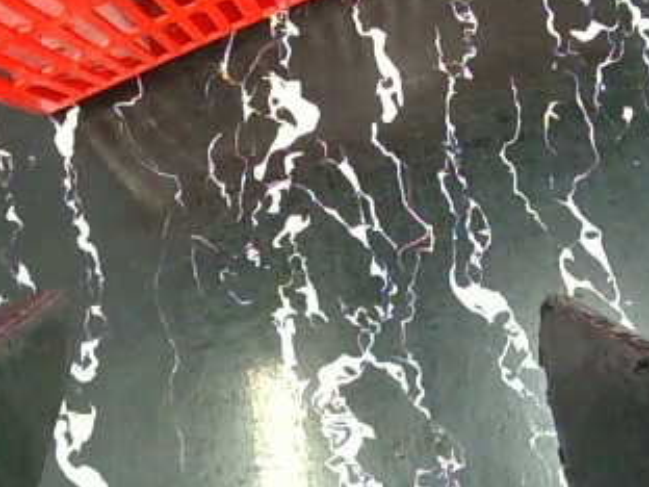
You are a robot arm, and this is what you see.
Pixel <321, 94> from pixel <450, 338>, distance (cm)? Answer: Just about 14.4 centimetres.
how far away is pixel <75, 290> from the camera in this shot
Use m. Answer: It's about 0.433 metres away.
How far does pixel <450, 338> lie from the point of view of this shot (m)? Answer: Somewhere near 0.412 metres.
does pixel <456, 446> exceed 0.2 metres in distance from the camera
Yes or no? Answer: Yes.
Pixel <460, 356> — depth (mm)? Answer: 411 millimetres from the camera.
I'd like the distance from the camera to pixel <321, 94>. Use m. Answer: Roughly 0.433 metres.
